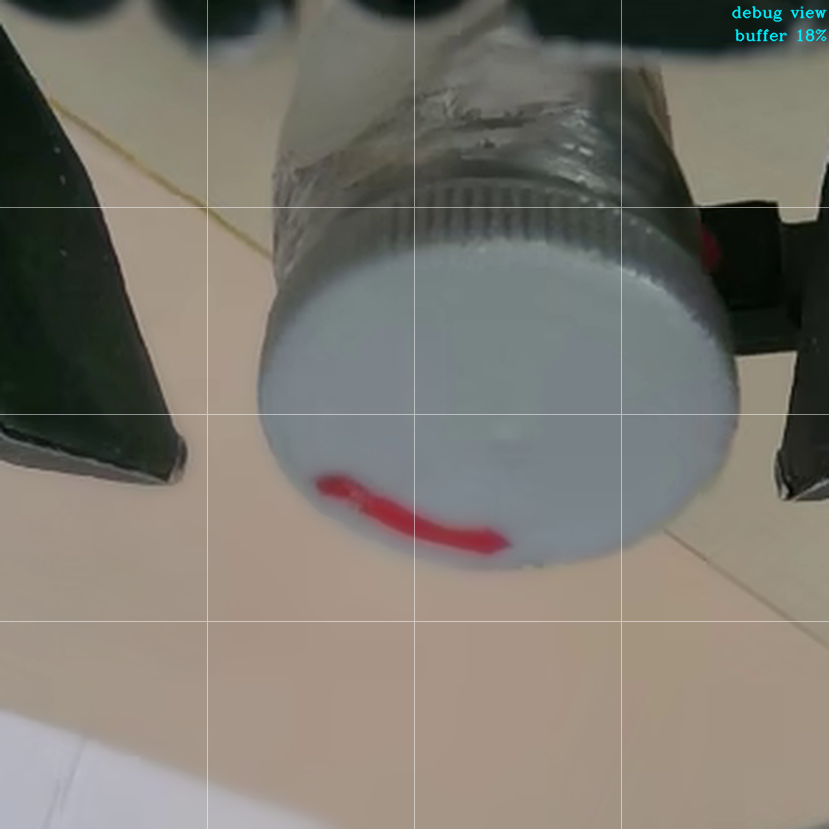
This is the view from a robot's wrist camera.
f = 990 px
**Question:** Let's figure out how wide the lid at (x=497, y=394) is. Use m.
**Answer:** 0.042 metres

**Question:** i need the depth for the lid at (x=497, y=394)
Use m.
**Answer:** 0.086 metres

